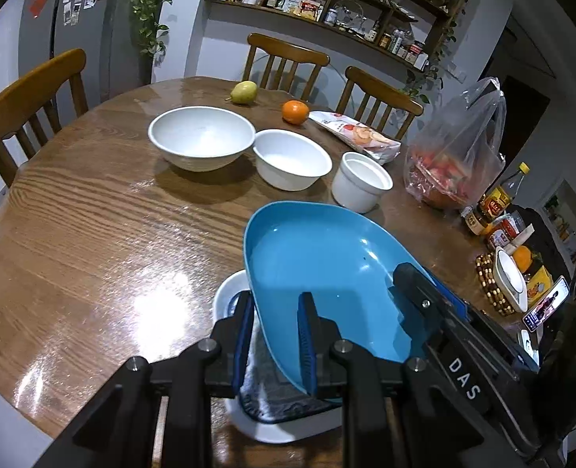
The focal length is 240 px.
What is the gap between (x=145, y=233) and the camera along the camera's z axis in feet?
0.734

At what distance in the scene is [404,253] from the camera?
17.0 cm

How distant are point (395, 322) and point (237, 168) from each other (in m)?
0.288

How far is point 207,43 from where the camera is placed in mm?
1087

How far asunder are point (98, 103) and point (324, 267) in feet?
4.372

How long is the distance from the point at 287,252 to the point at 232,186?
19.2cm

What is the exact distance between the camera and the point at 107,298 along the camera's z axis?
16.8 centimetres

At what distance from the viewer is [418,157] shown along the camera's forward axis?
0.451 metres

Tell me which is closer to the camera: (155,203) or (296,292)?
(296,292)

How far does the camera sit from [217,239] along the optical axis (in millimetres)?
251

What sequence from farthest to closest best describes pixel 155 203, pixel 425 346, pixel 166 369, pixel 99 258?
1. pixel 155 203
2. pixel 99 258
3. pixel 425 346
4. pixel 166 369

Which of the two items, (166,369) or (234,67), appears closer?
(166,369)

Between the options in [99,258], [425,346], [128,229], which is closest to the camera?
[425,346]

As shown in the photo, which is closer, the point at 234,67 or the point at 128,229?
the point at 128,229

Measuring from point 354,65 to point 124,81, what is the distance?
132.6cm

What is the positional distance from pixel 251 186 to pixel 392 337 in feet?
0.849

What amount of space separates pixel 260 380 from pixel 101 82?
133.8 cm

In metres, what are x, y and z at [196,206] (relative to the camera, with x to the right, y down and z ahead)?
(-0.108, -0.033, 0.270)

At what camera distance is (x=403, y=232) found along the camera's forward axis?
0.376 m

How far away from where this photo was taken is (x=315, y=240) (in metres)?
0.162

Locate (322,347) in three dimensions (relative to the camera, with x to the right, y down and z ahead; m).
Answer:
(0.013, 0.040, 0.078)

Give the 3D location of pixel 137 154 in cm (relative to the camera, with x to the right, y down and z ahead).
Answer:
(-22.2, -11.9, 29.4)

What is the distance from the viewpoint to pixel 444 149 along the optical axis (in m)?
0.399
